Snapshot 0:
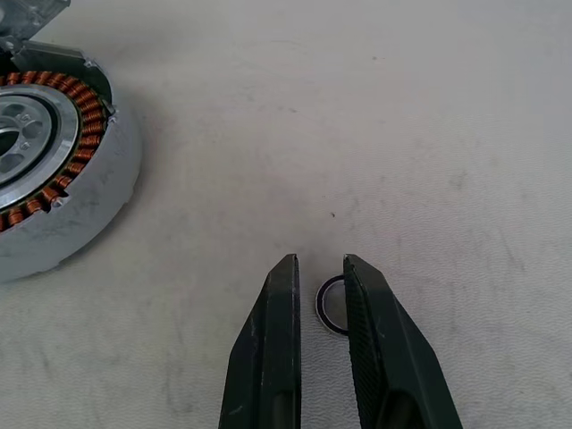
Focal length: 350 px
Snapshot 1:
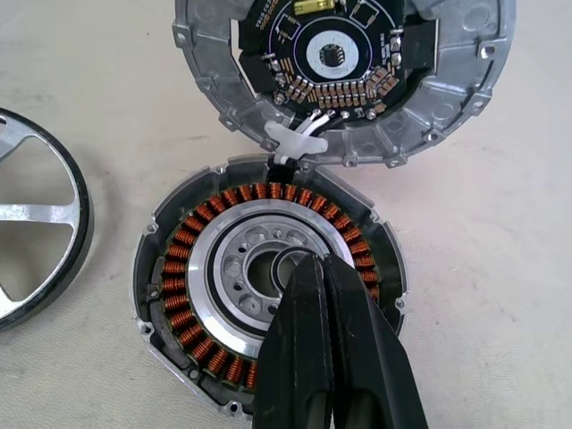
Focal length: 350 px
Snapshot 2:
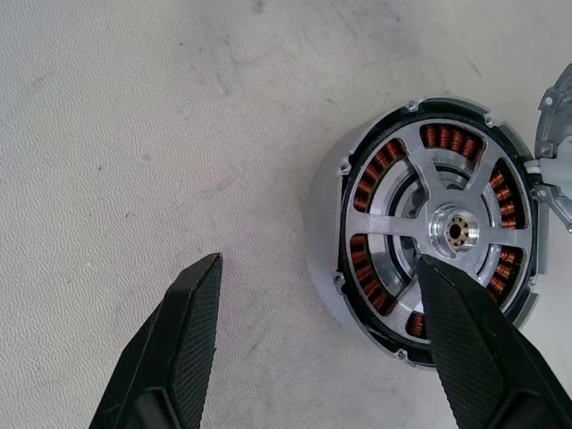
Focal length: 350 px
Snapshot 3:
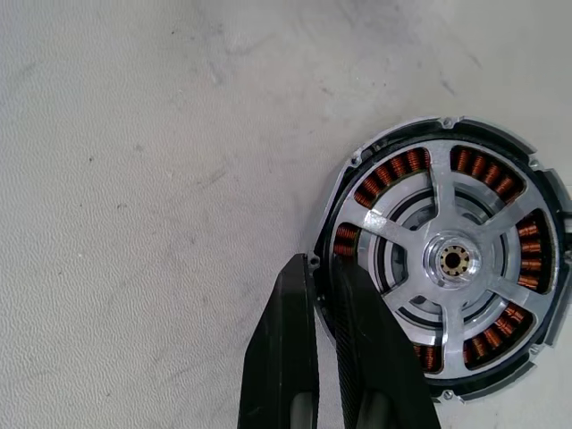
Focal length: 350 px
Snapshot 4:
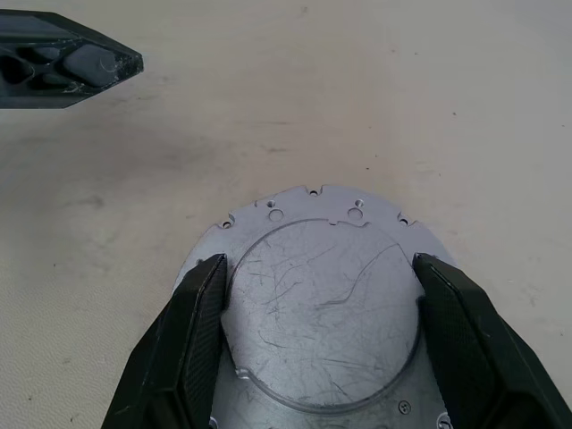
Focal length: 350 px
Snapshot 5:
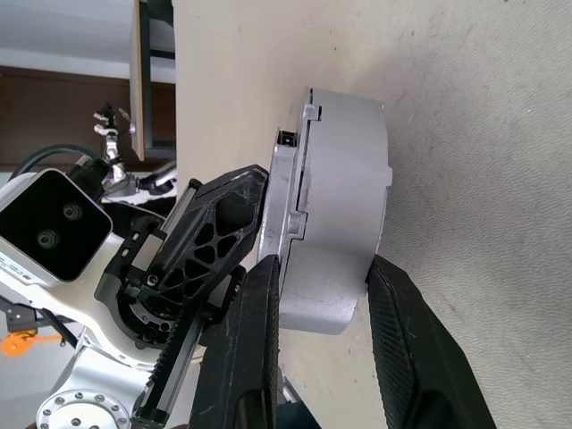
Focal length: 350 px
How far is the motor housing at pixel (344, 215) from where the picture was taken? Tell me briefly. It's 0.089 m away.
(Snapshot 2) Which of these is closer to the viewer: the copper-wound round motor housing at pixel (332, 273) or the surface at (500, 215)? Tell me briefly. The copper-wound round motor housing at pixel (332, 273) sits closer.
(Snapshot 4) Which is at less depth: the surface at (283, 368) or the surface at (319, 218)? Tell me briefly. I'd say the surface at (283, 368).
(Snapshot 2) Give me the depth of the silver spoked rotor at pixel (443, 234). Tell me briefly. 0.112 m from the camera.
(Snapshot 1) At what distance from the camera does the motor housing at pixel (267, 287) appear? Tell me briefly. Roughly 0.121 m.
